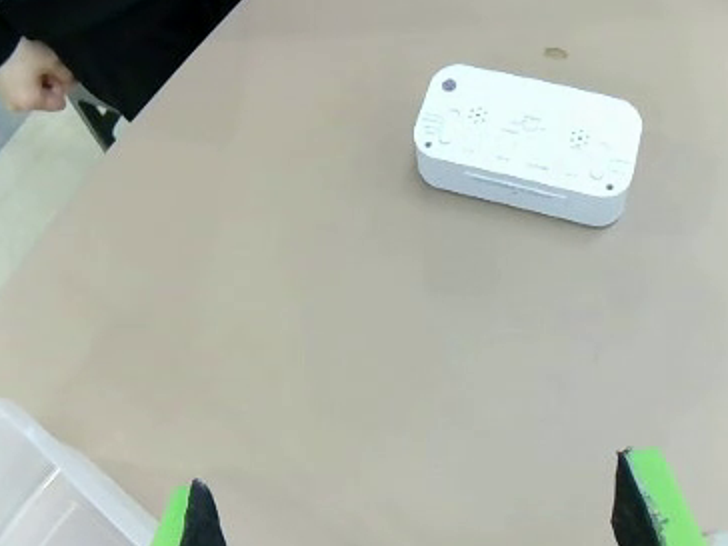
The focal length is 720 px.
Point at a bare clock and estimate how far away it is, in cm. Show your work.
Position in the image: (527, 145)
Edges: (416, 116), (635, 171)
Apparent size = √((635 − 416)² + (171 − 116)²) = 226 px
Real size ≈ 13.8 cm
Distance = focal length × real size ÷ apparent size = 720 × 13.8 ÷ 226 = 44.0 cm
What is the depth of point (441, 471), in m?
0.418
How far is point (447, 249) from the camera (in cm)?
46.0
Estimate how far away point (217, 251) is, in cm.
48.5
